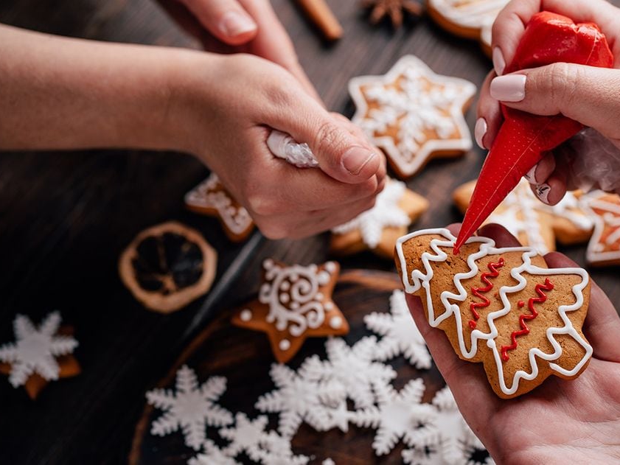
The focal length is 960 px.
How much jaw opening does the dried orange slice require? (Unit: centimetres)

Around 5.6 centimeters across.

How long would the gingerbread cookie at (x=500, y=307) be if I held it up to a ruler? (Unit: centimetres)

Around 10.4 centimeters, longest side.

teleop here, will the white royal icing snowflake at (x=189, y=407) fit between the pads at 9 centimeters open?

yes

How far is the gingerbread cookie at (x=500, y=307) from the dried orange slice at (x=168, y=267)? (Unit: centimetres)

It's about 21.0 centimeters.

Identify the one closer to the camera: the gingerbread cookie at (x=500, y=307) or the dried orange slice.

The gingerbread cookie is nearer the lens.

